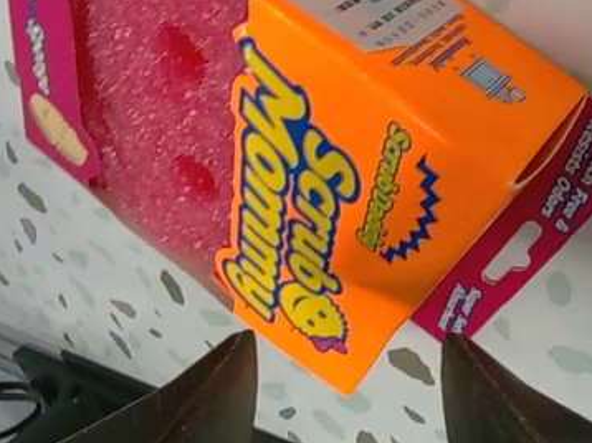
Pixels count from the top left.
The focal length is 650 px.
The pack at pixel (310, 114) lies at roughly 13.3 cm from the camera.
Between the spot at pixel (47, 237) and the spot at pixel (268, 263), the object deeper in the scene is the spot at pixel (47, 237).
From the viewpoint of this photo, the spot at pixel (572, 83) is 13.4 cm away.
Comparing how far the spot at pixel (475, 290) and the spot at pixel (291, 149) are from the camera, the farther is the spot at pixel (475, 290).
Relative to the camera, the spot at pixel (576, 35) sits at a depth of 13.3 cm.
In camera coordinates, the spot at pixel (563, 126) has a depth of 12.7 cm.
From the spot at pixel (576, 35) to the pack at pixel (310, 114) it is 5.8 cm.
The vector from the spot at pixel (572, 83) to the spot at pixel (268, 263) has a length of 8.6 cm.
